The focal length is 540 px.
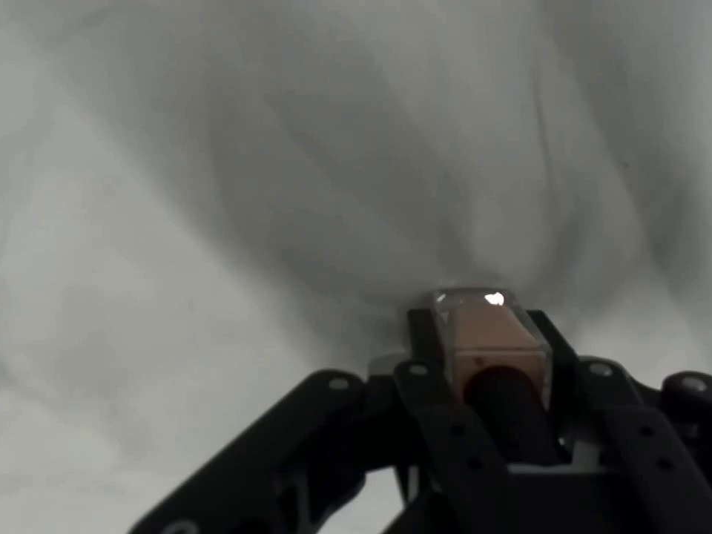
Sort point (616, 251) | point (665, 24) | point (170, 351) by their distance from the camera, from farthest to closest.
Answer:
point (170, 351)
point (616, 251)
point (665, 24)

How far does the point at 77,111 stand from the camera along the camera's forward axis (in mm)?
165

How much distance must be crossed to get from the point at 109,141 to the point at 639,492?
16.3 centimetres

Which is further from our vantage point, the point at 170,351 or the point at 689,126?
the point at 170,351

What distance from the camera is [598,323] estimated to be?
0.17 meters

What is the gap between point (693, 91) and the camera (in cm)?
14.9

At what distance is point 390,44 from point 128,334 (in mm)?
127

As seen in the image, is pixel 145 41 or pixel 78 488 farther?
pixel 78 488

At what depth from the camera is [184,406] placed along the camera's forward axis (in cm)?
19.7

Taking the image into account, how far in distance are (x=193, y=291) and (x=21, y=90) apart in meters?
0.08

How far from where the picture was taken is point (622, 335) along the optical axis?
0.575 feet

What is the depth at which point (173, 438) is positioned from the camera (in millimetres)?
202

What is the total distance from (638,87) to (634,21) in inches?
0.69

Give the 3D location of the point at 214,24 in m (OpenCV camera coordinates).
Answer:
(-0.039, -0.068, 0.155)

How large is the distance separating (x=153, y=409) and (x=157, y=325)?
1.31 inches

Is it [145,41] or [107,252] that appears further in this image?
[107,252]

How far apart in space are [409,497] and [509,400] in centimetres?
3.2

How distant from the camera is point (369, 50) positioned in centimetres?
15.3

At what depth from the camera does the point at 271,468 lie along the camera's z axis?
0.307 feet

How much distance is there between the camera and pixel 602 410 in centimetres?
10.3

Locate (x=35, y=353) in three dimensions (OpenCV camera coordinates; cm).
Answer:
(-11.1, 3.0, 19.4)

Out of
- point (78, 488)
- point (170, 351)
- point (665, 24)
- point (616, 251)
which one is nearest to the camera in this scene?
point (665, 24)

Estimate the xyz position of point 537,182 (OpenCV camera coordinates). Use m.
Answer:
(0.055, -0.025, 0.162)
